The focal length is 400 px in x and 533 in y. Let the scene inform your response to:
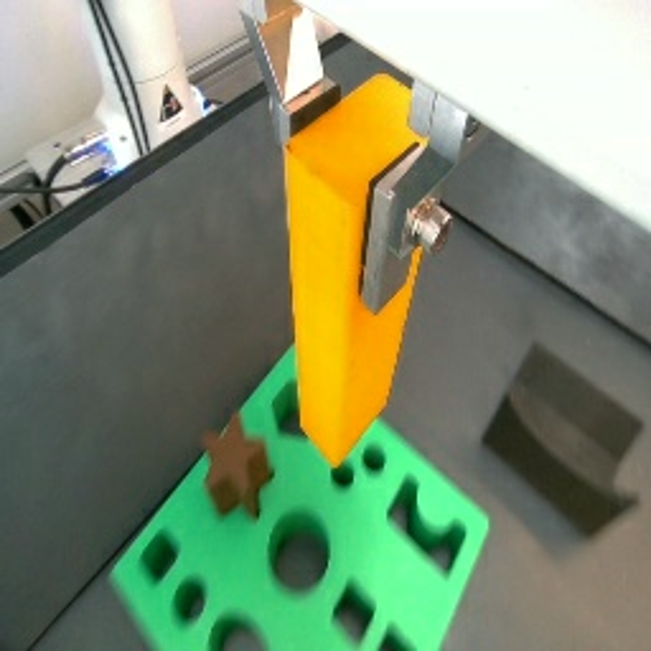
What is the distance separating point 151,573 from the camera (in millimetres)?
340

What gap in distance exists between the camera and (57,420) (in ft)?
1.15

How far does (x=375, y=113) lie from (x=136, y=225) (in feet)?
1.03

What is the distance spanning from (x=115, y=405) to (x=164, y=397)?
44 mm

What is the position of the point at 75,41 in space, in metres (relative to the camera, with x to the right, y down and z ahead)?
(-0.463, -0.410, 0.752)

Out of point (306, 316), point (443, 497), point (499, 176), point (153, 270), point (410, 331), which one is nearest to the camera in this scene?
point (306, 316)

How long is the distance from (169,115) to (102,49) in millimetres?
92

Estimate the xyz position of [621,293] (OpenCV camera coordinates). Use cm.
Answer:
(38.4, -3.3, 49.8)

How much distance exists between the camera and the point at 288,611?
1.026 ft

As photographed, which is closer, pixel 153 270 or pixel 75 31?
pixel 153 270

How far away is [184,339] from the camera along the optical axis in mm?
411

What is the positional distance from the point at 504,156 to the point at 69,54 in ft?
2.60

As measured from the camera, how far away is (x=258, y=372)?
0.46 m

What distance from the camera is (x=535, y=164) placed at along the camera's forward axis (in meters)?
0.55

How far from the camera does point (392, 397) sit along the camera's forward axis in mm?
460

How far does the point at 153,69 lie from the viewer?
1.654 ft

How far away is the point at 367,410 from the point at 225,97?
74.6cm

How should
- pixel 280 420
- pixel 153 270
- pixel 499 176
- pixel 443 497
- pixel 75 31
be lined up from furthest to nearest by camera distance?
pixel 75 31 > pixel 499 176 > pixel 280 420 > pixel 153 270 > pixel 443 497

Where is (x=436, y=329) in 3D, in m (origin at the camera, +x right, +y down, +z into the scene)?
(0.151, 0.001, 0.507)

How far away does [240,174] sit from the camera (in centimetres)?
44.4

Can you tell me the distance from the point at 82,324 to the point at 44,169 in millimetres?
420

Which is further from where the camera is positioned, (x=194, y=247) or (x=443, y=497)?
(x=194, y=247)

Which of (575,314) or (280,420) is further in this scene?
(575,314)
